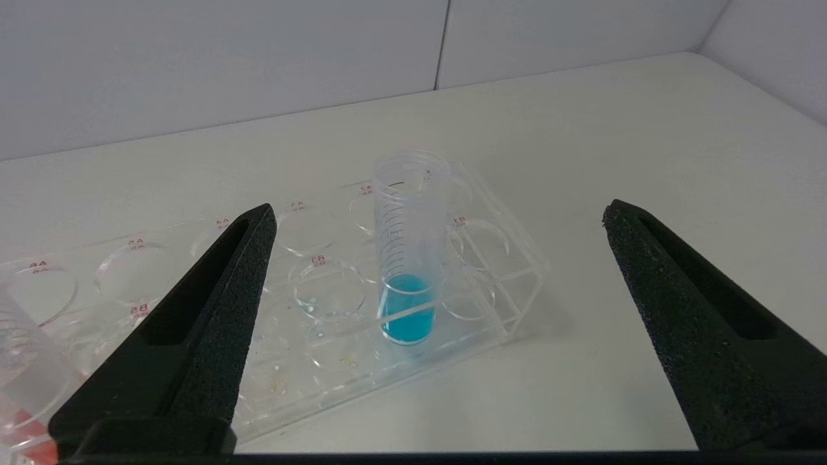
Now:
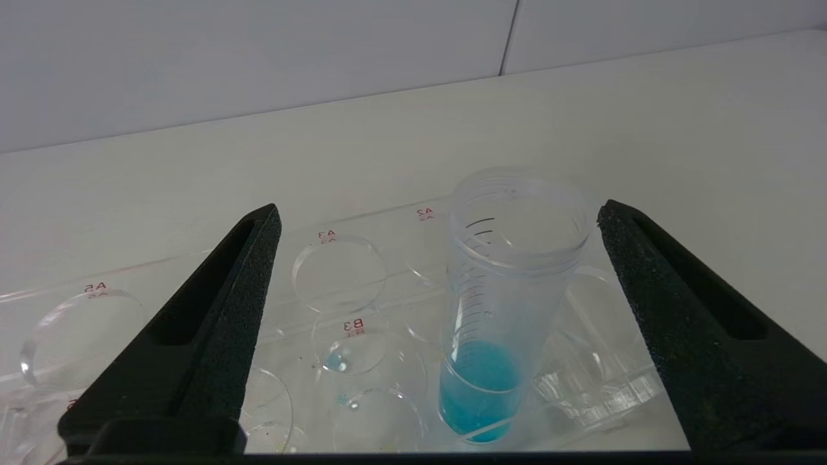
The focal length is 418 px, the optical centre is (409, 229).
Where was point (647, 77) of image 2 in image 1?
[549, 93]
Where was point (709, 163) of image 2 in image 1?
[590, 159]
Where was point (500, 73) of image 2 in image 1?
[435, 88]
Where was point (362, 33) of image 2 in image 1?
[318, 59]
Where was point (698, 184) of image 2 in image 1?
[580, 174]
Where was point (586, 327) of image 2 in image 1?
[490, 275]
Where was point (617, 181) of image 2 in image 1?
[520, 173]
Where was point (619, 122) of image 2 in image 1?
[525, 128]
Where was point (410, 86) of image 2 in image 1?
[359, 101]
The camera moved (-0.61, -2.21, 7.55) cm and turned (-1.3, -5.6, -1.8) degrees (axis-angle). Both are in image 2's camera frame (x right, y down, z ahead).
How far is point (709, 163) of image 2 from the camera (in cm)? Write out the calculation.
In image 1: (590, 159)
Lens distortion: small
Corrected for the turn = (590, 159) rotated by (1.3, 5.6, 1.8) degrees = (644, 152)
Parallax in x = 644 - 709 = -65 px
Pixels from centre = 644 - 409 = 235 px
Depth = (focal length * move right - pixels from centre * move ahead) / parallax = (418 * (-0.61) - 235 * 7.55) / (-65) = (-254.98 - 1774.25) / (-65) = -2029.23 / (-65) = 31.2 cm
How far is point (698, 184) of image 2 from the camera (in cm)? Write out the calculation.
In image 1: (580, 174)
Lens distortion: small
Corrected for the turn = (580, 174) rotated by (1.3, 5.6, 1.8) degrees = (632, 168)
Parallax in x = 632 - 698 = -66 px
Pixels from centre = 632 - 409 = 223 px
Depth = (focal length * move right - pixels from centre * move ahead) / parallax = (418 * (-0.61) - 223 * 7.55) / (-66) = (-254.98 - 1683.65) / (-66) = -1938.63 / (-66) = 29.4 cm
